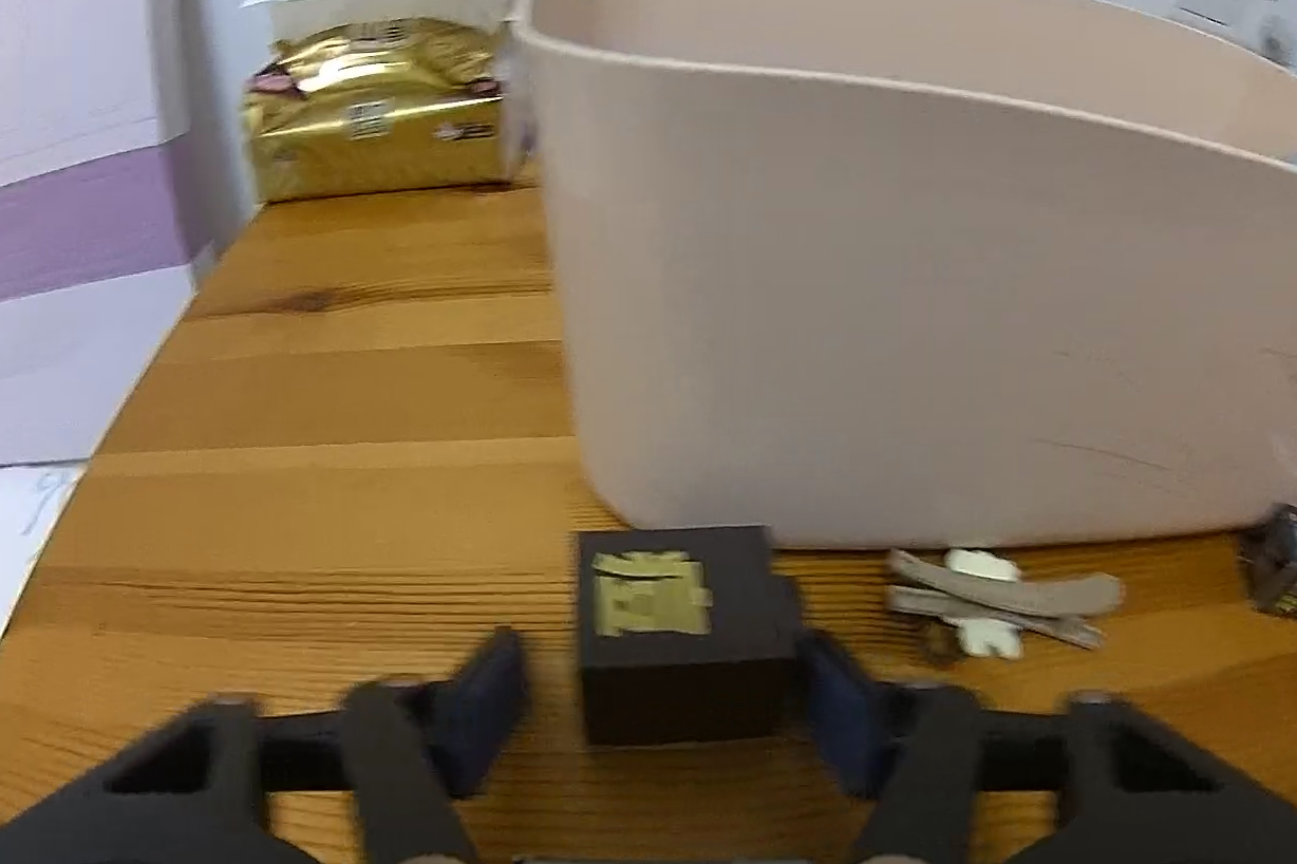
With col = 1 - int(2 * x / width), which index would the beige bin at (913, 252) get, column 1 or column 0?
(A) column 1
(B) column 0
B

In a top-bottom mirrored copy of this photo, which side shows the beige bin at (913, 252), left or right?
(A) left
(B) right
B

